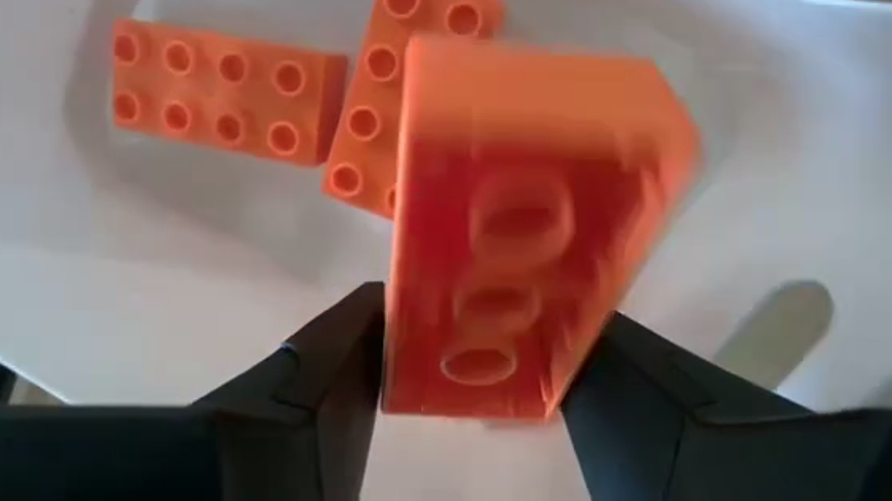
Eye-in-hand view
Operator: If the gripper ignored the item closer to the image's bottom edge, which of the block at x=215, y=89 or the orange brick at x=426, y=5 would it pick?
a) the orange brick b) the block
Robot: a
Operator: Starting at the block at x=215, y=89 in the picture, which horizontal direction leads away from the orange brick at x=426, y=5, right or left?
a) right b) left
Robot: b
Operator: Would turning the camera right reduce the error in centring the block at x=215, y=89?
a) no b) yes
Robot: a
